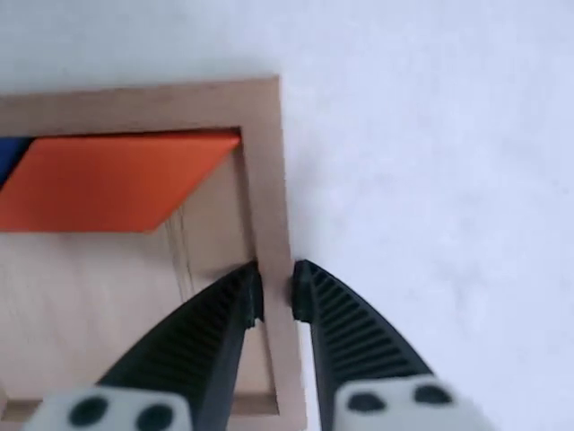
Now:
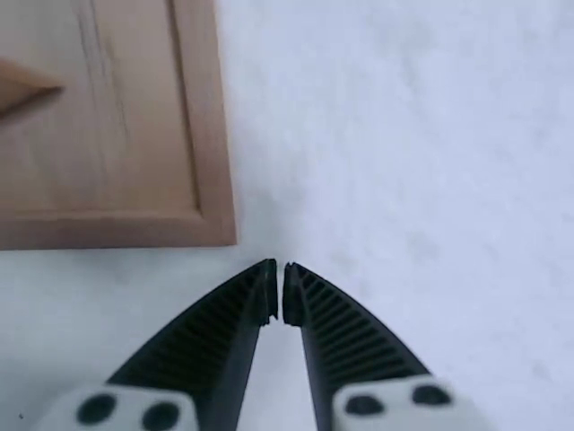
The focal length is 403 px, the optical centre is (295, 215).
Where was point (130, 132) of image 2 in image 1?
hidden
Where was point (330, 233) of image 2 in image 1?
hidden
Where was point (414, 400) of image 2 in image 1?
on the gripper
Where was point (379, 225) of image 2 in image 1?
hidden
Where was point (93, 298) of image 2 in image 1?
hidden
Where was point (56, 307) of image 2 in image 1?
hidden
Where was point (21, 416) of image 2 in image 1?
out of view
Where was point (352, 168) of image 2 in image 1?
hidden
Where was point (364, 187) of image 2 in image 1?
hidden
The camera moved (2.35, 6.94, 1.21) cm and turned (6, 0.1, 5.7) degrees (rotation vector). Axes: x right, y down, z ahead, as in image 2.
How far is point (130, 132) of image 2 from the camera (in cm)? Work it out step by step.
In image 1: hidden, so can't triangulate
Depth by eye ≈ 11.4 cm
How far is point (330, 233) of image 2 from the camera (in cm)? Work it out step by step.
In image 1: hidden, so can't triangulate
Depth by eye ≈ 12.9 cm
